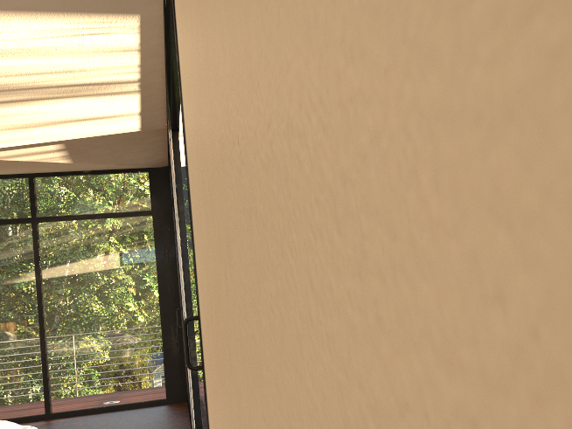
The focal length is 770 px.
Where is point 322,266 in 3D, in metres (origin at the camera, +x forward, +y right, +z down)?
(0.25, 0.01, 0.02)

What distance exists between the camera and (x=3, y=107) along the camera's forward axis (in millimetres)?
5061

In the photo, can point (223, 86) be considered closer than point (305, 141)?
No

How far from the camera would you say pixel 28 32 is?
391 centimetres

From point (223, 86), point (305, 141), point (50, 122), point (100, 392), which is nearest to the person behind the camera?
point (305, 141)

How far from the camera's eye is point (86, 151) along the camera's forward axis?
270 inches

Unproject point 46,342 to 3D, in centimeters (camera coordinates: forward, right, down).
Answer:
(812, -238, 129)

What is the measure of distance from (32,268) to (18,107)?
3.40 meters

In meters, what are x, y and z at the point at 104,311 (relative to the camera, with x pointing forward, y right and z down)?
(8.23, -1.84, 1.00)

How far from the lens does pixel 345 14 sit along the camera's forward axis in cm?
20

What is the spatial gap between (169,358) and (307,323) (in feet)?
26.9

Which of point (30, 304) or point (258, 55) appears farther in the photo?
point (30, 304)

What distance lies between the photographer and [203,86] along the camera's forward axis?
32.0 inches

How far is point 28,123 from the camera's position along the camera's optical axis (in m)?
5.56

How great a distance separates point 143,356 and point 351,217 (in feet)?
27.2

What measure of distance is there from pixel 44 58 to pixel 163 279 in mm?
4300

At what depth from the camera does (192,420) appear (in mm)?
6385

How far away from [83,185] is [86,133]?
224 centimetres

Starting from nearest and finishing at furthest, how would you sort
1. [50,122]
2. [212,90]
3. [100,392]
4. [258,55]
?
[258,55], [212,90], [50,122], [100,392]

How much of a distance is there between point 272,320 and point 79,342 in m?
8.14

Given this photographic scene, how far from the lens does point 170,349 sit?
27.1ft

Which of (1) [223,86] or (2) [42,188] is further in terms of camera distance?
(2) [42,188]

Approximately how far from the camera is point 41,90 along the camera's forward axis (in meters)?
4.87
